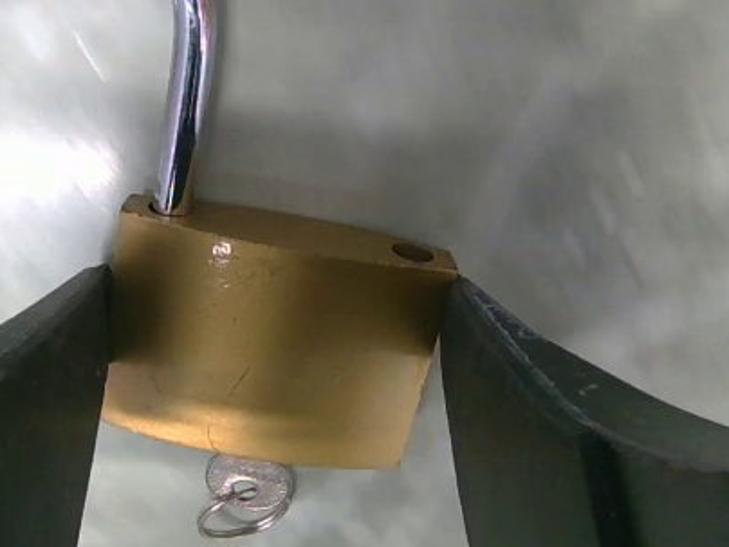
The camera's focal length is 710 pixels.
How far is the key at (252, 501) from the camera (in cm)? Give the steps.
True span ≈ 2.0 cm
Endpoints: (211, 496), (288, 507)
Span in the image = √((288 - 211)² + (507 - 496)²) = 78 px
Distance from the camera = focal length × true span / span in the image = 710 × 2.0 / 78 = 18.2 cm
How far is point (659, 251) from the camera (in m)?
0.153
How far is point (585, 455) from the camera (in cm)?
7.2
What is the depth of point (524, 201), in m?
0.148
